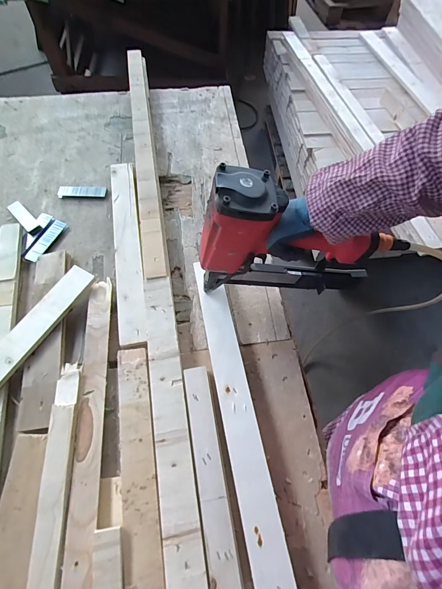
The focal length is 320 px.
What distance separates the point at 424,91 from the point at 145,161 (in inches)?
48.21

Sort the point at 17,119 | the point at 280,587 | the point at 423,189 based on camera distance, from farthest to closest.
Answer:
the point at 17,119 → the point at 280,587 → the point at 423,189

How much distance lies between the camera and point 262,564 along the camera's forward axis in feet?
1.294

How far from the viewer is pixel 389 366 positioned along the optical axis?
1180 millimetres

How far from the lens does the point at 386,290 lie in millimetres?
1296

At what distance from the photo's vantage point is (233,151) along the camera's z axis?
784mm

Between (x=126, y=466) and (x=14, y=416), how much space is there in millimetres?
209

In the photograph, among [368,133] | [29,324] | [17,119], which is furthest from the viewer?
[368,133]

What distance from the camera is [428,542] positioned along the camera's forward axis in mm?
172

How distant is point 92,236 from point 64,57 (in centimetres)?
147.9

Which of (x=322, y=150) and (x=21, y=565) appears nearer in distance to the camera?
(x=21, y=565)

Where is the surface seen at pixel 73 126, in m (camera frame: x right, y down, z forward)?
(-0.379, -0.432, 0.817)

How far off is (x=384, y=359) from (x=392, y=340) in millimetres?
80

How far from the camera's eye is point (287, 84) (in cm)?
133.2

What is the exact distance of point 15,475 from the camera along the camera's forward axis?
44.2cm

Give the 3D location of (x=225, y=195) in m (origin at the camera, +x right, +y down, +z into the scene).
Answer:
(0.006, -0.113, 0.361)

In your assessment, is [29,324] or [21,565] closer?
[21,565]

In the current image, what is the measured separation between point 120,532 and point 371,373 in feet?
3.362

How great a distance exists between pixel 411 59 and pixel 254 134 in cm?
75.6

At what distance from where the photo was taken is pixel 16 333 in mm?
528

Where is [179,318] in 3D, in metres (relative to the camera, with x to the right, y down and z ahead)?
(-0.076, 0.044, 0.590)

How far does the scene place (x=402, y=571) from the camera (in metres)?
0.227

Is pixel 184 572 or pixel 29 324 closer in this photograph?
pixel 184 572
